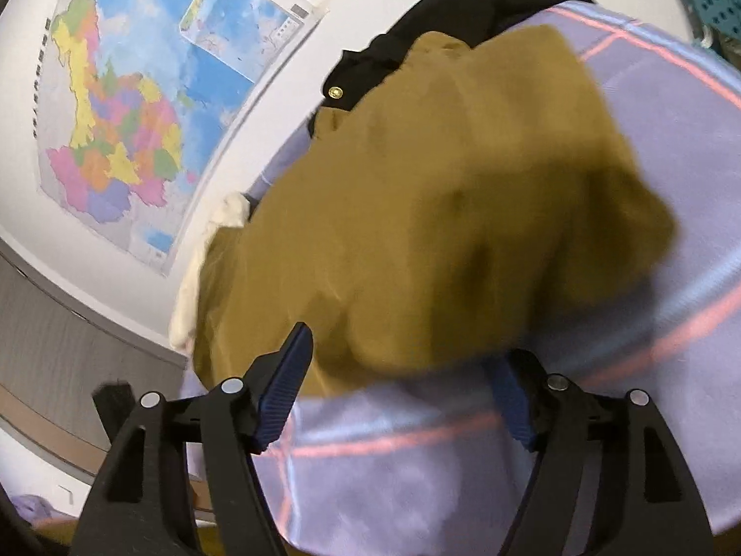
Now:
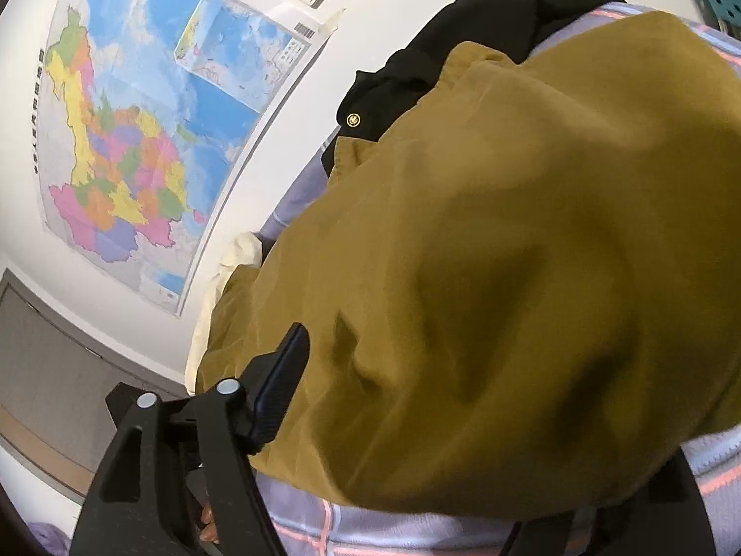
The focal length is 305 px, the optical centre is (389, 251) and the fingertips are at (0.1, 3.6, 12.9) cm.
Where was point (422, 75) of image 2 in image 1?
[394, 57]
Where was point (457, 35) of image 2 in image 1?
[426, 25]
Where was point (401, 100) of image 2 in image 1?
[376, 76]
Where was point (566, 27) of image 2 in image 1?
[522, 21]
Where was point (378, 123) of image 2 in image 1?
[355, 96]
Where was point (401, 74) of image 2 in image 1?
[378, 55]
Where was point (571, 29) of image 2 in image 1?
[518, 26]
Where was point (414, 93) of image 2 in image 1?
[387, 71]
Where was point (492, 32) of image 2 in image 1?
[456, 23]
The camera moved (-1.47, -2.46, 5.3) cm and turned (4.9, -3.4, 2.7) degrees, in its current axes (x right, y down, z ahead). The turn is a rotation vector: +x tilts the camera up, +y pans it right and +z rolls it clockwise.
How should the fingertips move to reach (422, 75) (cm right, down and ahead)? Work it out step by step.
Same point in image 1: (394, 57)
Lens distortion: too large to triangulate
Depth by eye ≈ 24.8 cm
Right of the camera ≈ 3.0 cm
Down from the camera ≈ -16.4 cm
From the fingertips = (right, down, depth) - fingertips = (3.0, -16.4, 24.8) - (0.1, 3.6, 12.9) = (2.9, -20.0, 11.9) cm
Between the fingers? no
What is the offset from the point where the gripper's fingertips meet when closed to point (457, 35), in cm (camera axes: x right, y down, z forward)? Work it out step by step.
Same point in image 1: (426, 25)
Lens distortion: too large to triangulate
Depth by eye ≈ 22.2 cm
Right of the camera ≈ 6.2 cm
Down from the camera ≈ -19.9 cm
From the fingertips = (right, down, depth) - fingertips = (6.2, -19.9, 22.2) - (0.1, 3.6, 12.9) = (6.1, -23.5, 9.3) cm
Between the fingers? no
